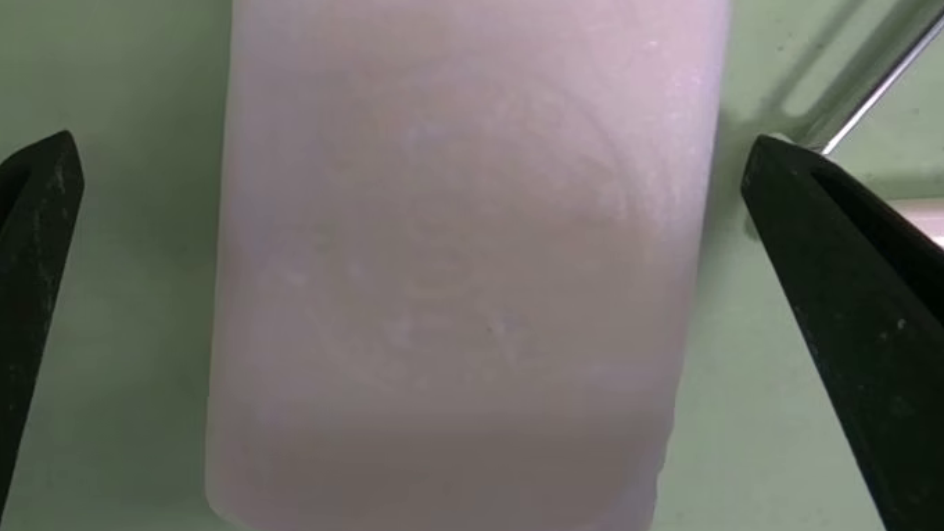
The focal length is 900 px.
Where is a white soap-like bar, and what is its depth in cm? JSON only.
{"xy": [460, 207], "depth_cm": 11.0}
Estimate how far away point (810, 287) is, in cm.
10.6
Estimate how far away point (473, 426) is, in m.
0.113
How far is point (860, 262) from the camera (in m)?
0.094
